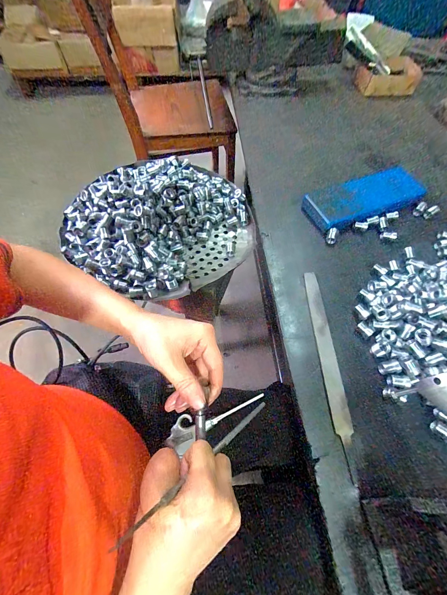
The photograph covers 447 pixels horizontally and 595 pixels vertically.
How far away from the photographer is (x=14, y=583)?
0.167 metres

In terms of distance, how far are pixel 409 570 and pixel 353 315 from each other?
29.1cm

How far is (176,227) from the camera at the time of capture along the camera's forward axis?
0.547m

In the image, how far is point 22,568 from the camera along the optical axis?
6.92 inches

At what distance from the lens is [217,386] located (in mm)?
271

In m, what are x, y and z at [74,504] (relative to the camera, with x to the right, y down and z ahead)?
(-0.133, 0.184, 0.237)

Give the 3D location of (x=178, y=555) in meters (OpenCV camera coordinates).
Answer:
(-0.033, 0.192, 0.198)

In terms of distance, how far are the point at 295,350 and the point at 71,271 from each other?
32.5cm

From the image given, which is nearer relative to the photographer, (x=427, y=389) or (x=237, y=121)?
(x=427, y=389)

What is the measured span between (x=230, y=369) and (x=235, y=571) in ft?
2.053

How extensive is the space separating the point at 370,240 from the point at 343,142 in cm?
48.7

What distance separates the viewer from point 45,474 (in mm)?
224

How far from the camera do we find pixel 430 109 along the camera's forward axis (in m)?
0.773

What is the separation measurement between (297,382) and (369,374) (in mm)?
105

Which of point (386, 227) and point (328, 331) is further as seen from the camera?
point (386, 227)

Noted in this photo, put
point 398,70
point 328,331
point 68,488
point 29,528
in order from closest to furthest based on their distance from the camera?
point 29,528 → point 68,488 → point 328,331 → point 398,70

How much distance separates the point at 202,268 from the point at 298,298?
0.639 feet

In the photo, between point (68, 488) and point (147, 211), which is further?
point (147, 211)

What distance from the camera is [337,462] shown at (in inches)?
12.87

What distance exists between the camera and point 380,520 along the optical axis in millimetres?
298

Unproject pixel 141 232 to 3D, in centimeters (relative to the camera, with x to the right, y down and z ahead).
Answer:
(-15.0, -11.9, 48.4)

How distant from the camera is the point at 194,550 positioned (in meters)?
0.200

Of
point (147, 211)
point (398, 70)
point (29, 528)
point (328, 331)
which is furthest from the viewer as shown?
point (398, 70)
